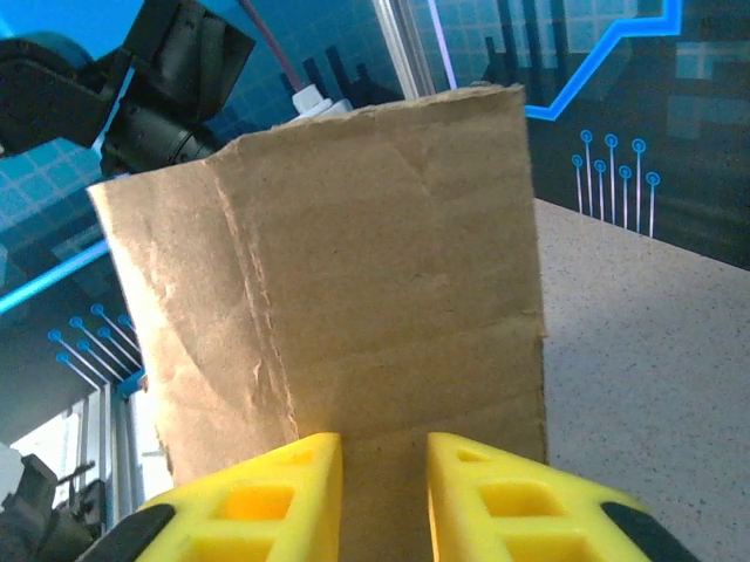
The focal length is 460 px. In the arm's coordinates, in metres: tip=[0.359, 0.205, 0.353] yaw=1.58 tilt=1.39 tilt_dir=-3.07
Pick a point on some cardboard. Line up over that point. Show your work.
Cardboard: at (329, 275)
Spot straight below the gripper: (393, 471)
Error right in the picture ≈ 0.001 m
Error up in the picture ≈ 0.019 m
Picture right, in the arm's axes = (cos(yaw), sin(yaw)) = (cos(1.58), sin(1.58)) = (-0.009, 1.000)
Picture up, in the arm's axes = (-sin(yaw), cos(yaw)) = (-1.000, -0.009)
Move = error right × picture right + error up × picture up = 0.001 × (-0.009, 1.000) + 0.019 × (-1.000, -0.009) = (-0.019, 0.001) m
Target = tip + move = (0.359, 0.205) + (-0.019, 0.001) = (0.340, 0.206) m
Length of the move = √((-0.019)² + 0.001²) = 0.019 m
Lined up before the move (within 0.02 m)? 0.019 < 0.02, so yes
